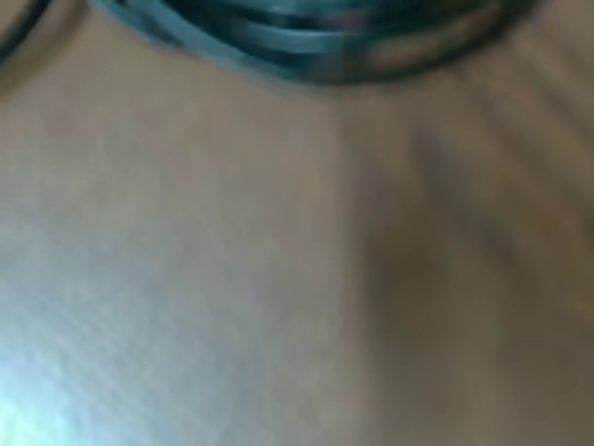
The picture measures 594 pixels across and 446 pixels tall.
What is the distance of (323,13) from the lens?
0.226 meters

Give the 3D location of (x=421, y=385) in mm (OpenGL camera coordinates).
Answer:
(29, -38, -222)

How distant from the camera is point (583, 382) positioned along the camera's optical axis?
0.727 ft

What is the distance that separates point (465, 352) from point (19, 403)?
0.340 feet

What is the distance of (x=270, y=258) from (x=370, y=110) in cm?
4.2

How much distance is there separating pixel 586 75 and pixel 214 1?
0.295ft

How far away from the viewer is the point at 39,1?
8.99 inches

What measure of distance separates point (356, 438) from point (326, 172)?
0.204 feet

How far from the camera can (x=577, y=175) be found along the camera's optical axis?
226 mm

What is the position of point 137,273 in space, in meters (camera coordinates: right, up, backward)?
(-0.037, -0.012, -0.224)

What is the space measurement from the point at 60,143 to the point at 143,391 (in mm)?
61

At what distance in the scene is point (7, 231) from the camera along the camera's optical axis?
225 mm

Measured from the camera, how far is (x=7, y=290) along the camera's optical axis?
224 mm

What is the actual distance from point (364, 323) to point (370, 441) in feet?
0.090

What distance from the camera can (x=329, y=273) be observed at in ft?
0.735

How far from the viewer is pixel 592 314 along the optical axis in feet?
0.731

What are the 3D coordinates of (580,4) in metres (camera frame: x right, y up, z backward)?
(0.068, 0.053, -0.229)

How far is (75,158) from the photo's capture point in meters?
0.227
